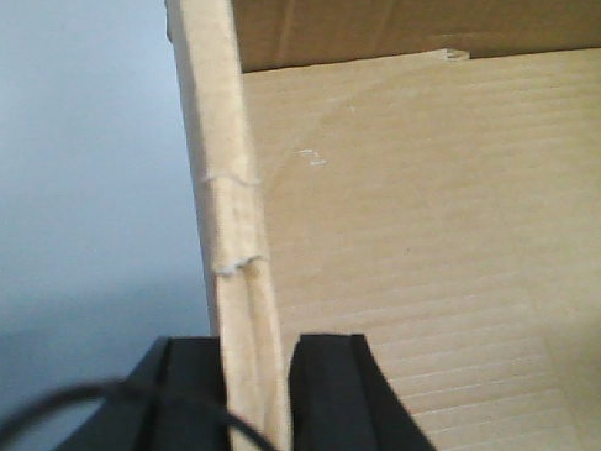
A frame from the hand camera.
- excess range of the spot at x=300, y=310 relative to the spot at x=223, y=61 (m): 0.187
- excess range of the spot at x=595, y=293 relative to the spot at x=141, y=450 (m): 0.245
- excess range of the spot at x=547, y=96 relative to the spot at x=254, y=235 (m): 0.261
